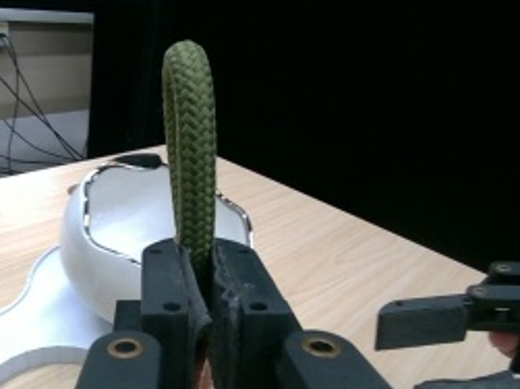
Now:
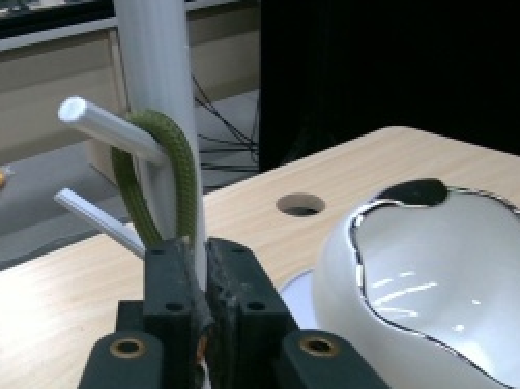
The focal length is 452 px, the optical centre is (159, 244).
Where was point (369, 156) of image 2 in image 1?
hidden
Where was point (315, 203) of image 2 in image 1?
hidden
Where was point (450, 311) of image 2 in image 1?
hidden
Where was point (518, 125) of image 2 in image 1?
[284, 164]
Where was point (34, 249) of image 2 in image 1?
out of view
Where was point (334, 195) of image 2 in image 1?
hidden
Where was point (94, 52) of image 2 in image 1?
out of view
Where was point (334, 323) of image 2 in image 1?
[67, 255]
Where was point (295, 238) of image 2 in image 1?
hidden
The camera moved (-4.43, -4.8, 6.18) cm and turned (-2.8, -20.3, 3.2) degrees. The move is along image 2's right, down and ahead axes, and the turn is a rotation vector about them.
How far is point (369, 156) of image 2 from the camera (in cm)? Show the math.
Same point in image 1: hidden, so can't triangulate
Depth ≈ 55.9 cm
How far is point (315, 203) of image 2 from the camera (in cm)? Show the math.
Same point in image 1: hidden, so can't triangulate
Depth ≈ 47.5 cm
